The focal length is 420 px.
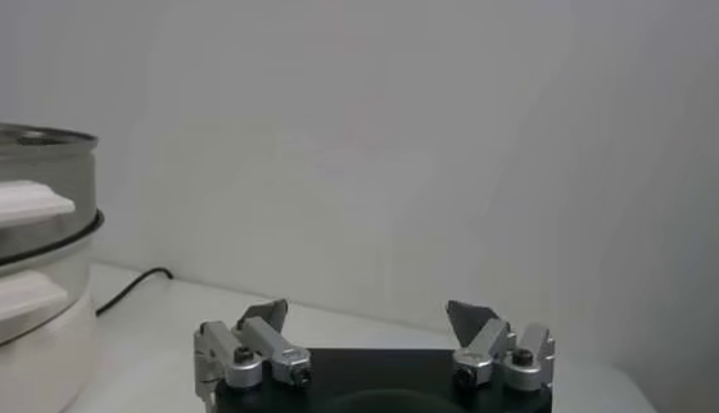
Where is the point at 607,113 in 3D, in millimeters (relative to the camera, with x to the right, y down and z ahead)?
(270, -101, 463)

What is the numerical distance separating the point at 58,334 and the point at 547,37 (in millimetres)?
541

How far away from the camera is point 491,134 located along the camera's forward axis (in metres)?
0.493

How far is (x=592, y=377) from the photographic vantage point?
1.580ft

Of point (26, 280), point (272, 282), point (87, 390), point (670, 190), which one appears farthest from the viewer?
point (272, 282)

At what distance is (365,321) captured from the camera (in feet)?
1.843

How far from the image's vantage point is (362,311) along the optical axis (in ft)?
1.872

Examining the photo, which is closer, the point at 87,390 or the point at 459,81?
the point at 87,390

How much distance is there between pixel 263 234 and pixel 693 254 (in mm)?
517

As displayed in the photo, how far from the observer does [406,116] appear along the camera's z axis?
510 millimetres

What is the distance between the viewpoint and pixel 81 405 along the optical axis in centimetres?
35.3

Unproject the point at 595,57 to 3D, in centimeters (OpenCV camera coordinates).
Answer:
(25.2, -16.0, 45.5)

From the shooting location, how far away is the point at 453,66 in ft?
1.600

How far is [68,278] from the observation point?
319mm

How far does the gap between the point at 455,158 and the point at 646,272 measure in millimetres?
253

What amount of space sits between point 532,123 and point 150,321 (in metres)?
0.507

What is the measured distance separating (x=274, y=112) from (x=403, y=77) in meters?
0.173

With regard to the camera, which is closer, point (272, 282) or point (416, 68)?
point (416, 68)

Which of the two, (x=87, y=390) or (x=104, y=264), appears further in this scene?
(x=104, y=264)

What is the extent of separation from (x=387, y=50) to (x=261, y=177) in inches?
9.10

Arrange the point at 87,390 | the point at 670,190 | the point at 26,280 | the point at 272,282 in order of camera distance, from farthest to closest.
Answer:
the point at 272,282
the point at 670,190
the point at 87,390
the point at 26,280

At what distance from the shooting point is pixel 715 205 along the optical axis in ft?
1.502

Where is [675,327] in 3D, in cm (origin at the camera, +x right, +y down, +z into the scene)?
(36.5, 14.0, 49.0)
